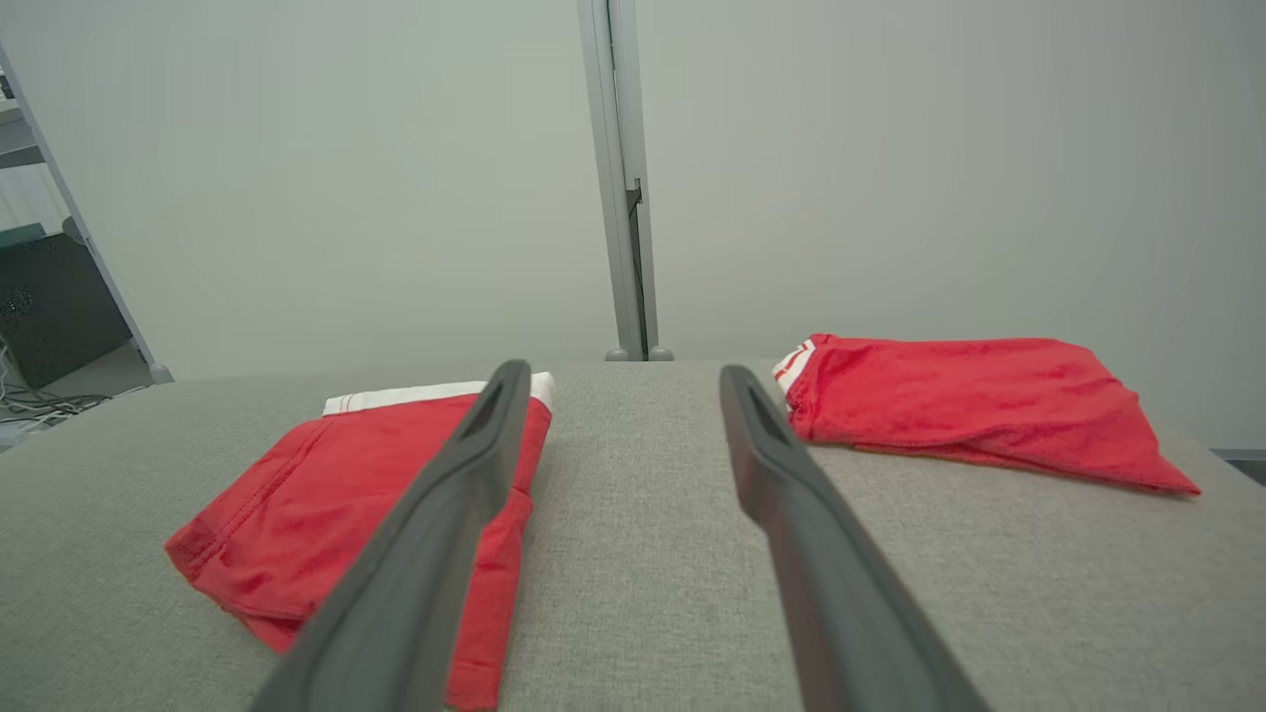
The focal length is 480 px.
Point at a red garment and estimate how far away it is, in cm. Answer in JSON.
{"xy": [1017, 403], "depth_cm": 30.2}
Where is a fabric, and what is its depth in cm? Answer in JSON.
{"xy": [1083, 584], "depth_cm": 21.5}
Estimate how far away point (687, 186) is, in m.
0.665
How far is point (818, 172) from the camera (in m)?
0.632
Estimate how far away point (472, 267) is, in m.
0.765
